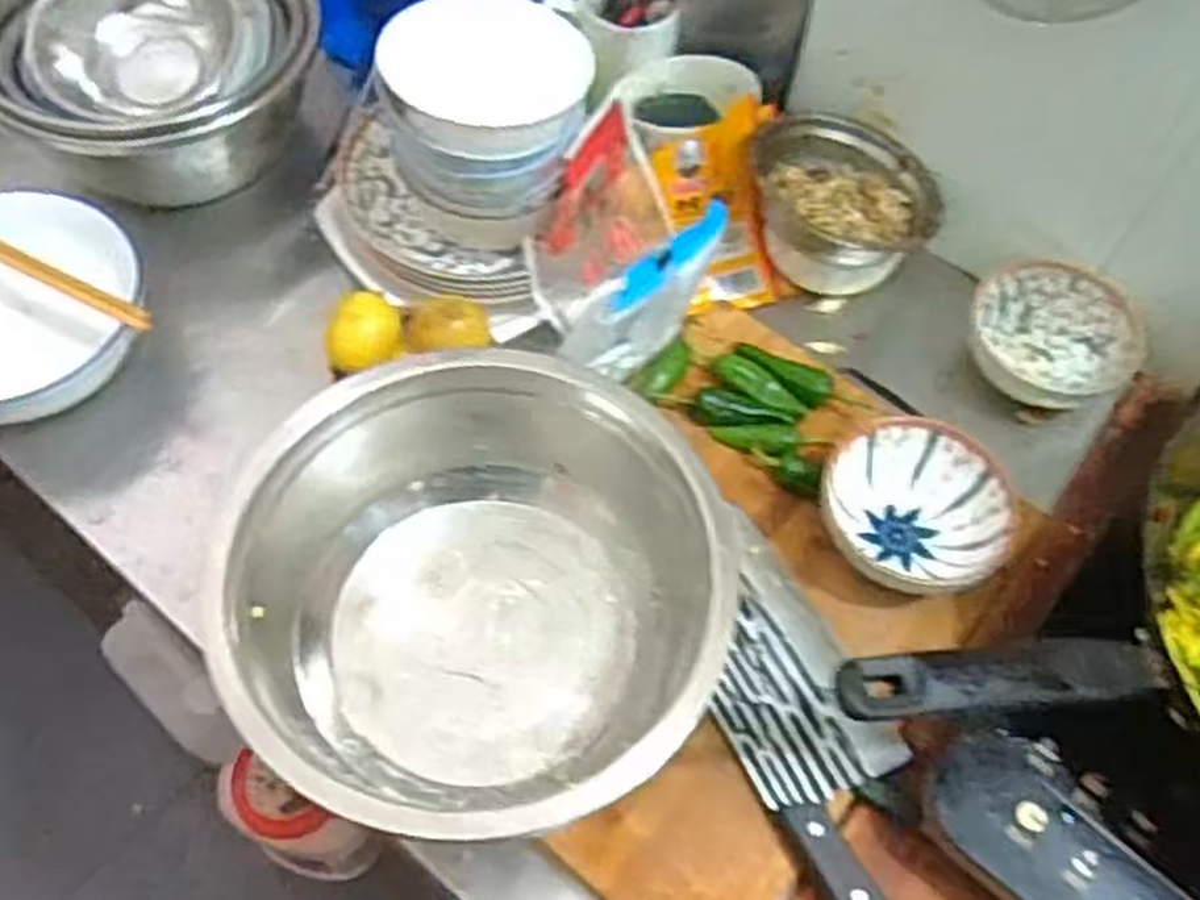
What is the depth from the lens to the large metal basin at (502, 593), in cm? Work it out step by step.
Edges: (204, 593), (738, 593)
Actual size parallel to the image plane ≈ 30.3 cm
Apparent size = 738 - 204 = 534 px
Focal length ≈ 1040 px
Distance from the camera = focal length · actual size / apparent size = 1040 · 30.3 / 534 = 59.0 cm
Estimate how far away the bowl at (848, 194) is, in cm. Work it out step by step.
Edges: (758, 205), (943, 205)
Actual size parallel to the image plane ≈ 14.2 cm
Apparent size = 943 - 758 = 185 px
Distance from the camera = focal length · actual size / apparent size = 1040 · 14.2 / 185 = 79.8 cm
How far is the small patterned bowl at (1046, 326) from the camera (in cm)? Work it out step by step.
Edges: (967, 334), (1145, 334)
Actual size parallel to the image plane ≈ 13.2 cm
Apparent size = 1145 - 967 = 178 px
Distance from the camera = focal length · actual size / apparent size = 1040 · 13.2 / 178 = 77.1 cm
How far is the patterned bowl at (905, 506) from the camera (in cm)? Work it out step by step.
Edges: (818, 502), (1014, 502)
Actual size parallel to the image plane ≈ 12.5 cm
Apparent size = 1014 - 818 = 196 px
Distance from the camera = focal length · actual size / apparent size = 1040 · 12.5 / 196 = 66.3 cm
